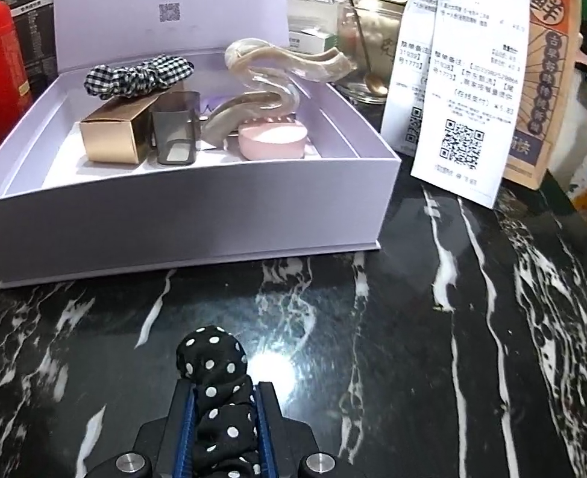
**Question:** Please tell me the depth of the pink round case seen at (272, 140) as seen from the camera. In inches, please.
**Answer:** 9.8in

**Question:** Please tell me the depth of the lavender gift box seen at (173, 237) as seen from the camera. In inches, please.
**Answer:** 6.8in

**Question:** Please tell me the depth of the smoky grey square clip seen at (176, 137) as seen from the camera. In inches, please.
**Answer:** 9.4in

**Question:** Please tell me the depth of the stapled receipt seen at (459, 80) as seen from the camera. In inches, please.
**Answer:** 10.0in

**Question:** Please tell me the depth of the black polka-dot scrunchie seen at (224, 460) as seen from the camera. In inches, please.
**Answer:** 3.3in

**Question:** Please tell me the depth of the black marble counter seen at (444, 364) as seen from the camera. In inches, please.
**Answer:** 6.3in

